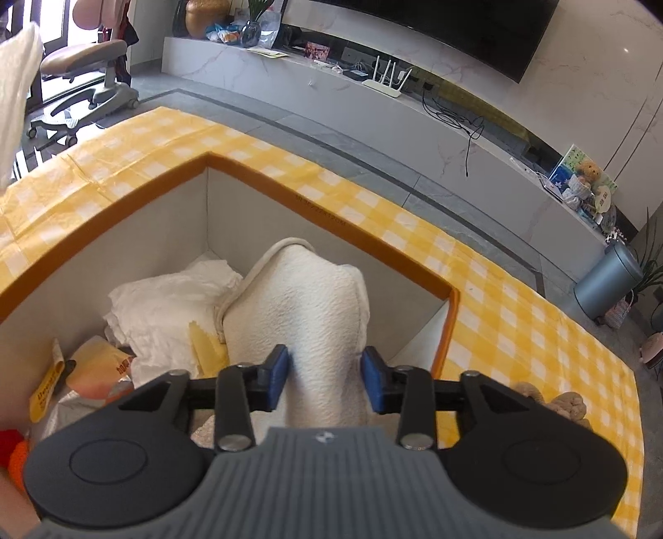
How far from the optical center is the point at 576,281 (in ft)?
4.444

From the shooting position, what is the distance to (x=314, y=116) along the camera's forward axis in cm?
152.9

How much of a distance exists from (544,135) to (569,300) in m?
0.874

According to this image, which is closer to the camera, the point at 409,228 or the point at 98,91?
the point at 409,228

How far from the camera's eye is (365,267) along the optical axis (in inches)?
8.35

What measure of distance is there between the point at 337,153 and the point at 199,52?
1.243m

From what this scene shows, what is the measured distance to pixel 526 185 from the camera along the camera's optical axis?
48.95 inches

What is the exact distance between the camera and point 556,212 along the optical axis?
123.0cm

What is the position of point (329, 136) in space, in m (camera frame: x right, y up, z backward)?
(0.009, 0.725, -1.473)

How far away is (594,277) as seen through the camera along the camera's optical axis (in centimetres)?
118.3

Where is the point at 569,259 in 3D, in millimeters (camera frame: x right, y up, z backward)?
(1314, 106, -1313)

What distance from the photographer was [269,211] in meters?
0.224

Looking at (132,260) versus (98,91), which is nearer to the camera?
(132,260)

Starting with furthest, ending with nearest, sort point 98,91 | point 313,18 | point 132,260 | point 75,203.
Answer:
point 313,18
point 98,91
point 75,203
point 132,260

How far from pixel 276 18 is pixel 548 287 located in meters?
2.129

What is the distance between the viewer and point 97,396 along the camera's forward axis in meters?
0.137

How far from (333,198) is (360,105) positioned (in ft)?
4.097
